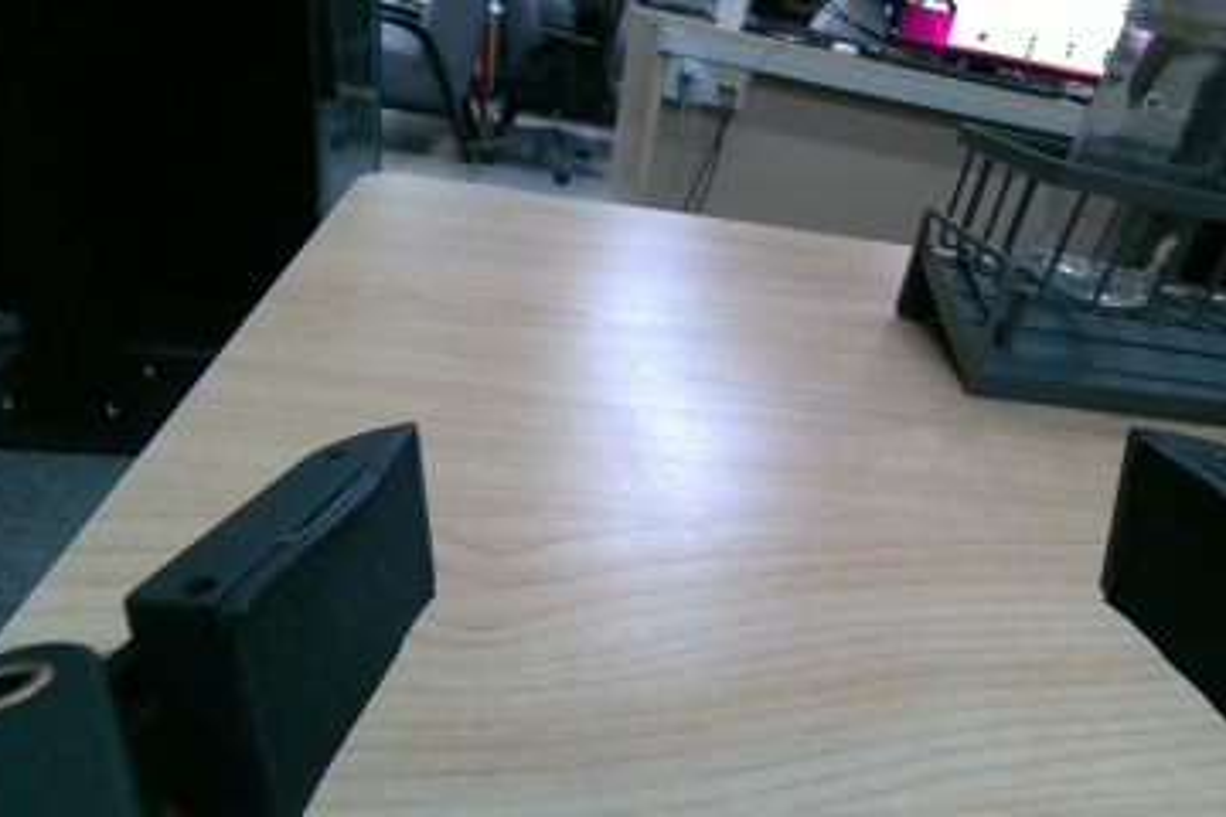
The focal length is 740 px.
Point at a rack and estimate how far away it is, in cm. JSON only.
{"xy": [1152, 348], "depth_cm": 36.6}
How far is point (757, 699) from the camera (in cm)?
16.4
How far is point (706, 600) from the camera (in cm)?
18.8
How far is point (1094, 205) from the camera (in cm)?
31.6
